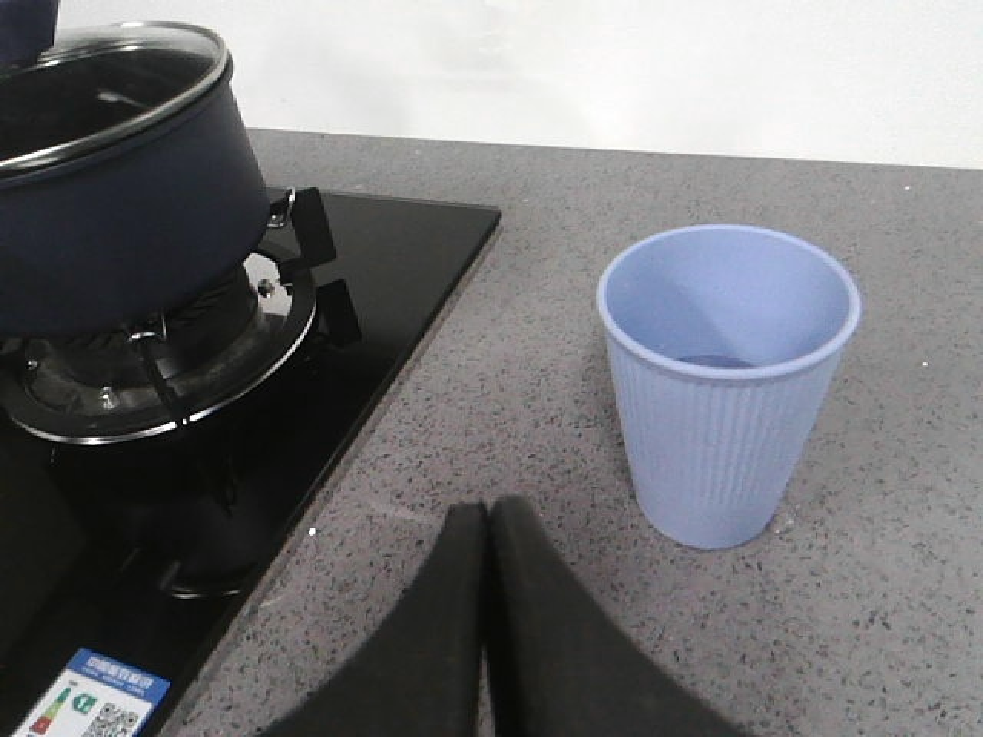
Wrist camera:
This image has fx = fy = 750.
For the fingertips to meet the pot at [134, 203], what sideways, vertical and forward/back shift is required?
1: left 14.9cm, up 1.8cm, forward 22.2cm
2: right 14.9cm, up 1.8cm, forward 22.2cm
1: left 14.9cm, up 1.8cm, forward 22.2cm
Please say if the pale blue ribbed cup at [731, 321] is on the left or right of the tool.
1: right
2: left
1: right
How far does the hand have to reach forward to get level with the pale blue ribbed cup?
1: 18.0cm
2: 8.3cm
1: 18.0cm
